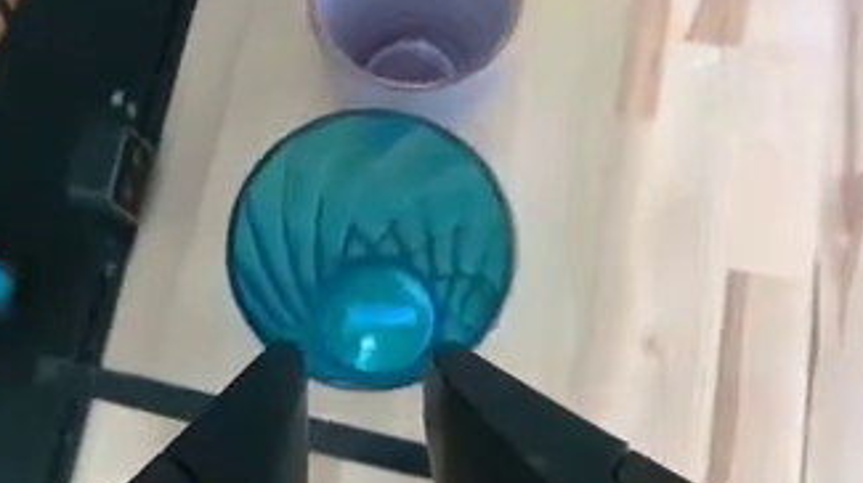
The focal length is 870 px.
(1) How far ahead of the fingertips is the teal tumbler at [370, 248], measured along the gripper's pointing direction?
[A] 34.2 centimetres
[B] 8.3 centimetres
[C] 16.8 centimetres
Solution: [C] 16.8 centimetres
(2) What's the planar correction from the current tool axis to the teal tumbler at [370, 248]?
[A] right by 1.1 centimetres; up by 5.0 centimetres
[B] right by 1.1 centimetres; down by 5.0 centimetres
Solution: [B] right by 1.1 centimetres; down by 5.0 centimetres
